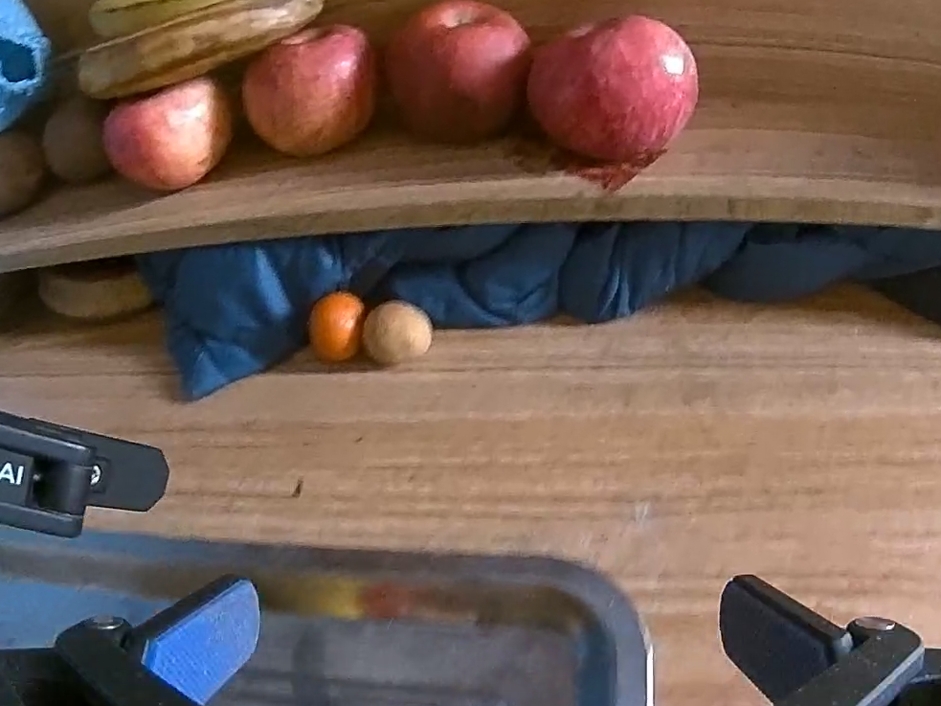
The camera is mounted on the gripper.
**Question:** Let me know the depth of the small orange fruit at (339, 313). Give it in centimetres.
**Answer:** about 30cm

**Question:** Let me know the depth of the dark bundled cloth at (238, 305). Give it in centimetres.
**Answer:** about 31cm

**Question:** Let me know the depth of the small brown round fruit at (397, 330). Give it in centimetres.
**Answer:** about 29cm

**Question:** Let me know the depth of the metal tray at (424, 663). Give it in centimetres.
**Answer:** about 22cm

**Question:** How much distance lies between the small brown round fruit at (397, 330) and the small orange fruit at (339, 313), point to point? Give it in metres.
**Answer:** about 0.03m

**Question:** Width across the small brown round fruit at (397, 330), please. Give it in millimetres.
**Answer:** about 29mm

